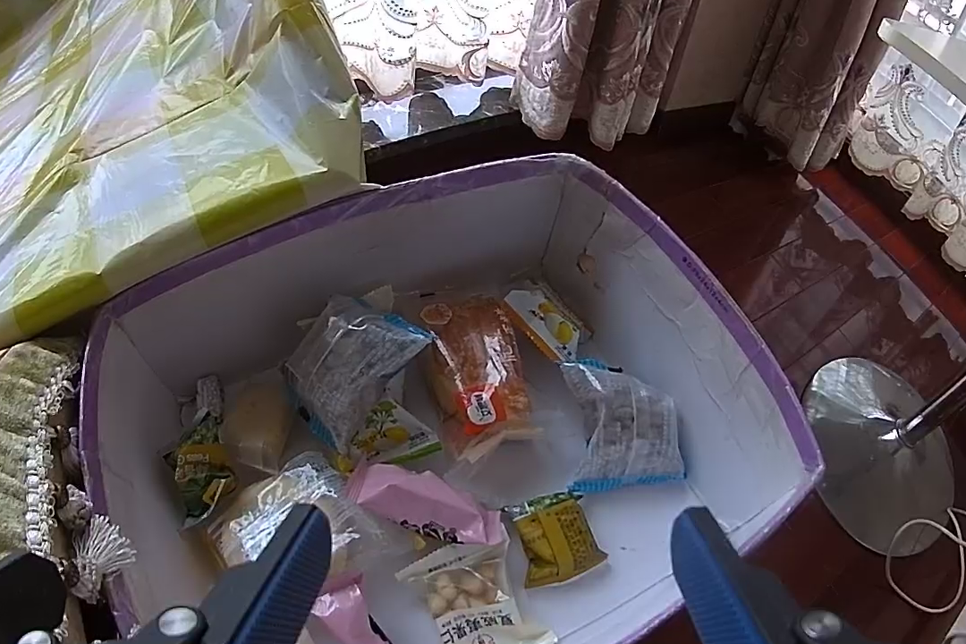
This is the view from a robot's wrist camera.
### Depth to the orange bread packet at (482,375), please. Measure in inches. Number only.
12.1

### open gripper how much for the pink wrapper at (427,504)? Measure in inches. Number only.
1.2

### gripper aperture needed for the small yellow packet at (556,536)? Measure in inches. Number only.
1.5

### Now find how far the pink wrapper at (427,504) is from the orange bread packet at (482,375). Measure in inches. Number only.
3.1

